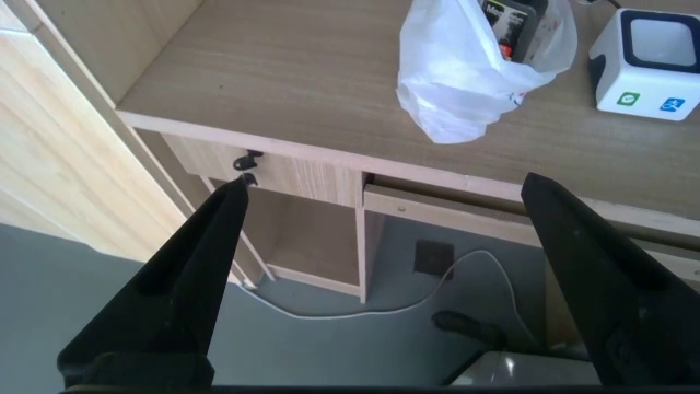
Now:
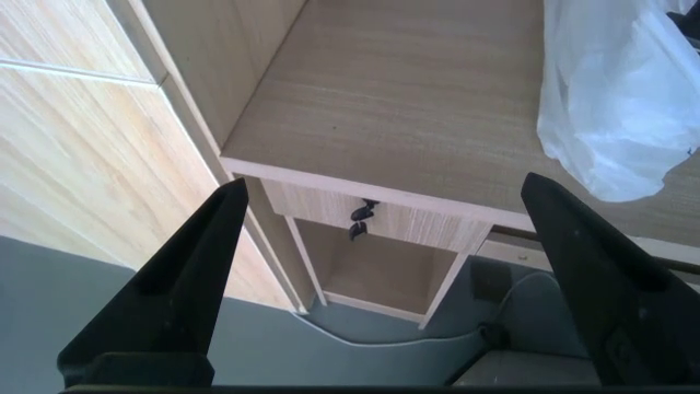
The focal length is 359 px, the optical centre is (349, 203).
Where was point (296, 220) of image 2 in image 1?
[211, 180]
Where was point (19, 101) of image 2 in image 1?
out of view
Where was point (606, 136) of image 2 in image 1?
[422, 80]
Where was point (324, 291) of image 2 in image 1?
[267, 264]
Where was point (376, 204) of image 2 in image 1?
[261, 155]
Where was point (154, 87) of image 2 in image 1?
[28, 35]
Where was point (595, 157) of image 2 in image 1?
[417, 99]
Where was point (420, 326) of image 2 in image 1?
[361, 300]
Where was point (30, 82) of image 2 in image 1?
out of view
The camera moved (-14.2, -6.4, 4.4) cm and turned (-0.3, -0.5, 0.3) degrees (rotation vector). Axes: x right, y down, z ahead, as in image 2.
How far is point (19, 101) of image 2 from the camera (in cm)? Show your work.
Match in image 1: out of view, so can't triangulate
Estimated depth ~ 36.3 cm
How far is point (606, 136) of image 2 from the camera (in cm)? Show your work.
Match in image 1: (422, 80)
Lens distortion: small
Corrected for the turn = (422, 80) rotated by (0.3, 0.5, -0.3) degrees = (425, 77)
Parallax in x = 425 - 606 = -181 px
Pixels from centre = 425 - 349 = 76 px
Depth = (focal length * move right - pixels from centre * move ahead) / parallax = (359 * (-14.2) - 76 * 4.4) / (-181) = (-5097.8 - 334.4) / (-181) = -5432.2 / (-181) = 30.0 cm
